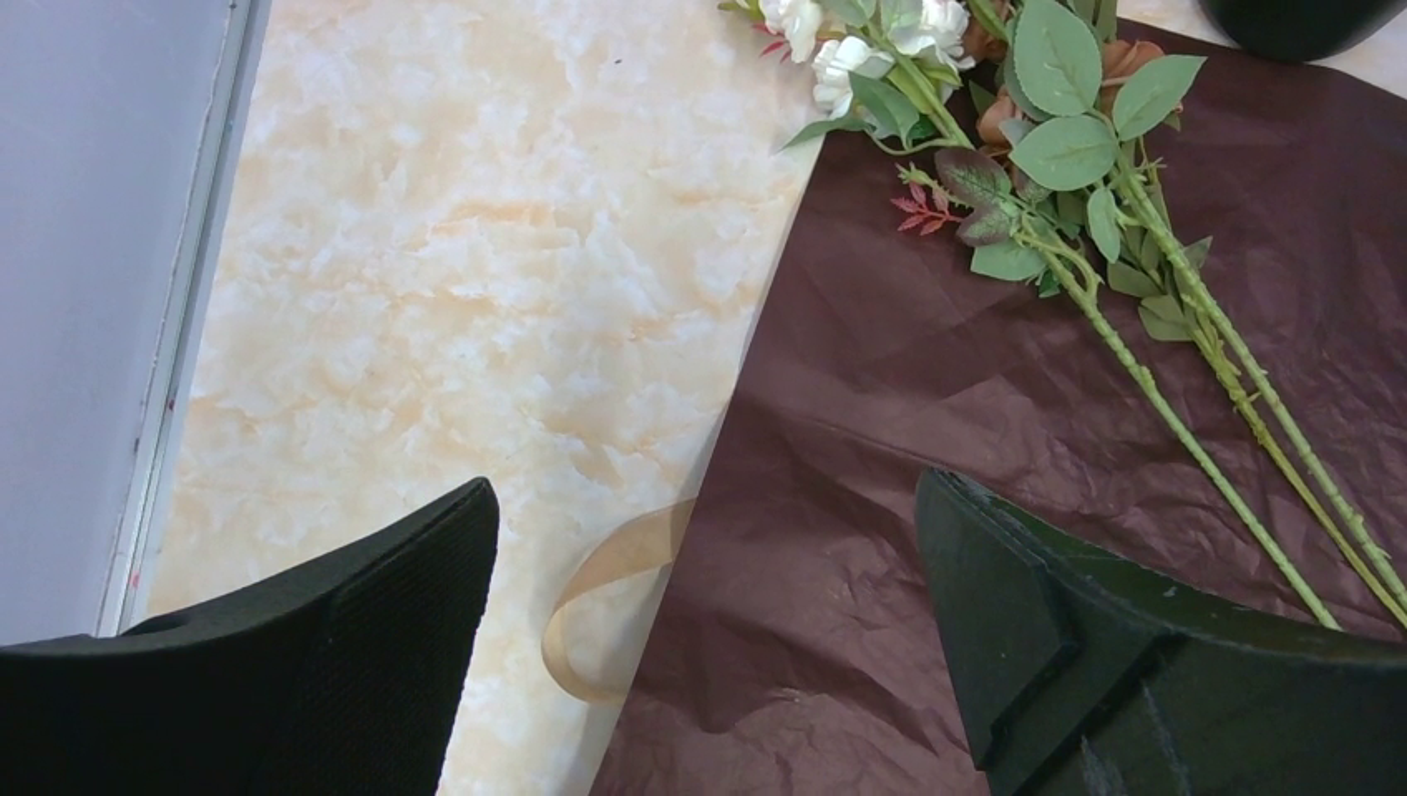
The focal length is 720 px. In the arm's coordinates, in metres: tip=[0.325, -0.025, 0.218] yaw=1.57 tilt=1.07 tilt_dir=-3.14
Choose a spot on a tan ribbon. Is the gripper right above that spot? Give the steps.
Tan ribbon: at (637, 551)
Spot straight below the gripper: (720, 522)
Error right in the image ≈ -0.039 m
Error up in the image ≈ -0.013 m
Image right, in the arm's axes = (cos(yaw), sin(yaw)) = (cos(1.57), sin(1.57)) = (0.001, 1.000)
Image up, in the arm's axes = (-sin(yaw), cos(yaw)) = (-1.000, 0.001)
Move = error right × image right + error up × image up = -0.039 × (0.001, 1.000) + (-0.013) × (-1.000, 0.001) = (0.013, -0.039) m
Goal = tip + move = (0.325, -0.025) + (0.013, -0.039) = (0.338, -0.064) m
Length of the move = √(0.013² + (-0.039)²) = 0.041 m
Lined up (within 0.02 m)? 0.041 ≥ 0.02, so no
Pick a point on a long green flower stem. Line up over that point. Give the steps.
Long green flower stem: at (1052, 249)
Spot straight below the gripper: (720, 522)
Error right in the image ≈ 0.157 m
Error up in the image ≈ 0.125 m
Image right, in the arm's axes = (cos(yaw), sin(yaw)) = (cos(1.57), sin(1.57)) = (0.001, 1.000)
Image up, in the arm's axes = (-sin(yaw), cos(yaw)) = (-1.000, 0.001)
Move = error right × image right + error up × image up = 0.157 × (0.001, 1.000) + 0.125 × (-1.000, 0.001) = (-0.125, 0.157) m
Goal = tip + move = (0.325, -0.025) + (-0.125, 0.157) = (0.200, 0.132) m
Length of the move = √((-0.125)² + 0.157²) = 0.201 m
Lined up already (within 0.02 m)? 0.201 ≥ 0.02, so no
